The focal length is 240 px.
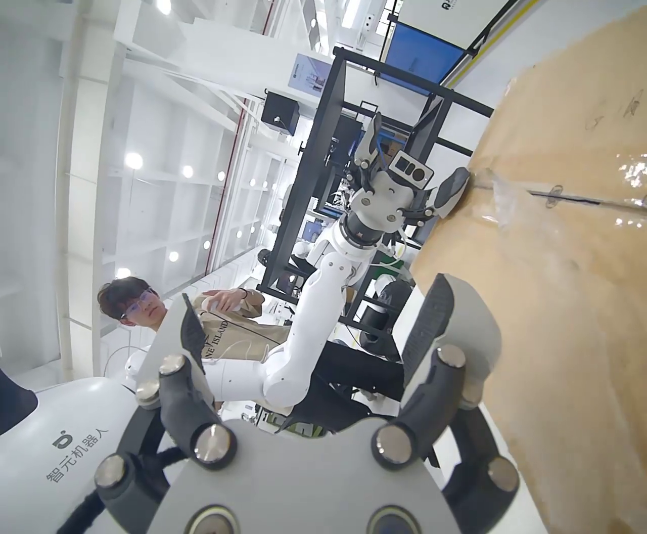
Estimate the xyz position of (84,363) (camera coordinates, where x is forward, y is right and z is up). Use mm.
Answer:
(3120, -3143, -1310)

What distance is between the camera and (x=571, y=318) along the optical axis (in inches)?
4.19

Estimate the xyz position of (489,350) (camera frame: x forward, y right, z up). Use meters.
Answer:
(0.075, 0.054, -0.027)

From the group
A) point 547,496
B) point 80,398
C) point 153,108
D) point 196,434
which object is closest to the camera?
point 196,434

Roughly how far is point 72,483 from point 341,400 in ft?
2.899

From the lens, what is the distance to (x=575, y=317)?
10.5cm

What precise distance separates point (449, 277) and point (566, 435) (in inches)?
3.25

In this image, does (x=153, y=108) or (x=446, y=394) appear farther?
(x=153, y=108)

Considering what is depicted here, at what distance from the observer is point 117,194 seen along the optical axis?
3072 mm

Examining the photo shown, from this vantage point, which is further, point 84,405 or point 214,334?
point 214,334

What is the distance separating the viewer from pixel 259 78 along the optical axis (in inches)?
114.29

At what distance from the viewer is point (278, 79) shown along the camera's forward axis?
2893 millimetres

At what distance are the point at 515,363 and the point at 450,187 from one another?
201 millimetres

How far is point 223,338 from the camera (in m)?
0.938

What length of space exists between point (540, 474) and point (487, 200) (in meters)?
0.199

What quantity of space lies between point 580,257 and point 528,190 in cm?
7.2

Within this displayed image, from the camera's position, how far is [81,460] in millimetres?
264

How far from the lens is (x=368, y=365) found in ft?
3.474

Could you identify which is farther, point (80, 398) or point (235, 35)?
point (235, 35)

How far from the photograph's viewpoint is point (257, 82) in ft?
9.567

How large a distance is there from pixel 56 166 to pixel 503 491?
374.6 centimetres

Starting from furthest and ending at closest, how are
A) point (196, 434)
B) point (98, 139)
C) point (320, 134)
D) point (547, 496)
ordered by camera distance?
point (98, 139), point (320, 134), point (547, 496), point (196, 434)

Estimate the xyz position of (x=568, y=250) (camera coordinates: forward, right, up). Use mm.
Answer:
(120, 133, 8)
